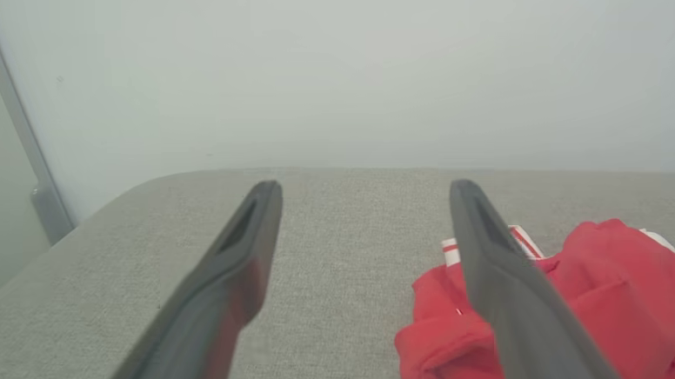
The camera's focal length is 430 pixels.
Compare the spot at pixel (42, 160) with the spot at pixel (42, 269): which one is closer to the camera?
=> The spot at pixel (42, 269).
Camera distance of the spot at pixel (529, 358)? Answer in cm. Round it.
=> 6 centimetres.
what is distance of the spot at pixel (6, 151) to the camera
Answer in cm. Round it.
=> 78 centimetres.
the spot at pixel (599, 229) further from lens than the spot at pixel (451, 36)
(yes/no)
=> No.
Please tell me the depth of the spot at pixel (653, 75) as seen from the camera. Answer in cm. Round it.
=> 55 centimetres.
